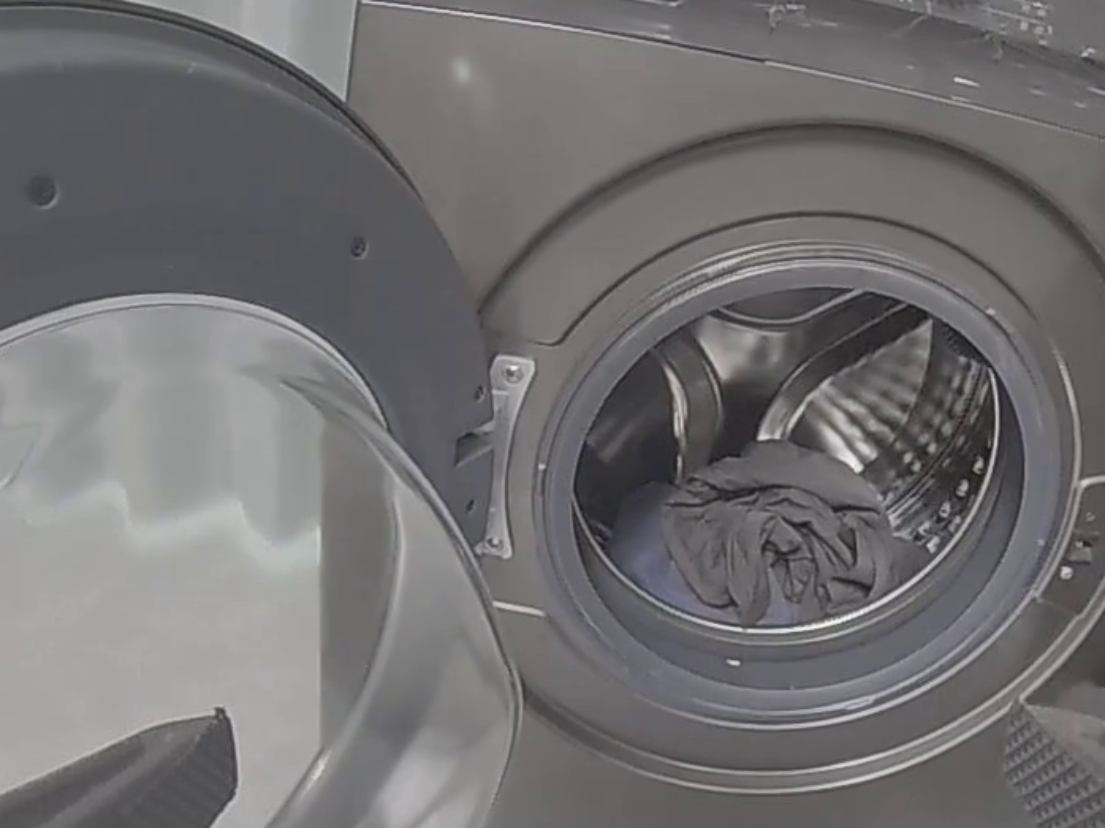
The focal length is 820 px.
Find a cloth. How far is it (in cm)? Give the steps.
Pixel: (778, 526)
Edge pixels: (677, 574), (879, 496)
Apparent span = √((879 - 677)² + (574 - 496)²) = 217 px
Actual span ≈ 17.8 cm
Distance = focal length · actual span / apparent span = 820 · 17.8 / 217 = 67.3 cm
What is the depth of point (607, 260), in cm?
45.5
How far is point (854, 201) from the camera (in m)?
0.438
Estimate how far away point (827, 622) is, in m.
0.596
